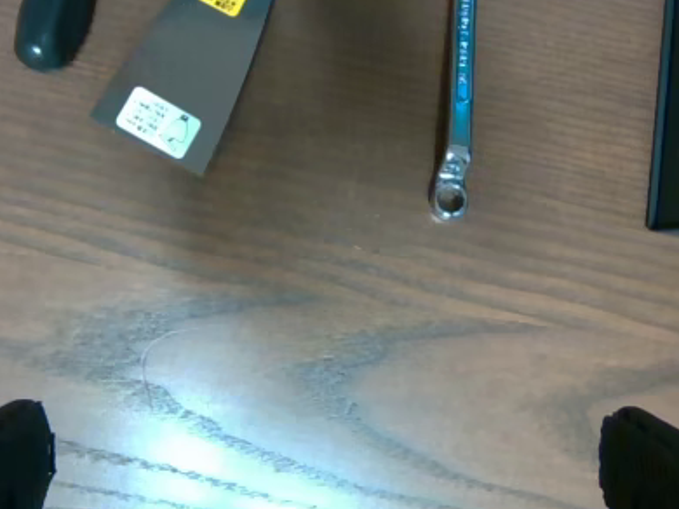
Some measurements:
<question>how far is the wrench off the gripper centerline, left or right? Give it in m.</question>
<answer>right by 0.052 m</answer>
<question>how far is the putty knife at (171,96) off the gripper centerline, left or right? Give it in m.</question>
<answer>left by 0.063 m</answer>
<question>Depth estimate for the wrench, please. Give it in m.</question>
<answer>0.243 m</answer>
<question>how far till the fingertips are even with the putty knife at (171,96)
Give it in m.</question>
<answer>0.158 m</answer>
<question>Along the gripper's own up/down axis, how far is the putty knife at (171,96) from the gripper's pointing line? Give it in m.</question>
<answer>up by 0.022 m</answer>
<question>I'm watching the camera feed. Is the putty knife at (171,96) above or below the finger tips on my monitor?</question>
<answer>above</answer>
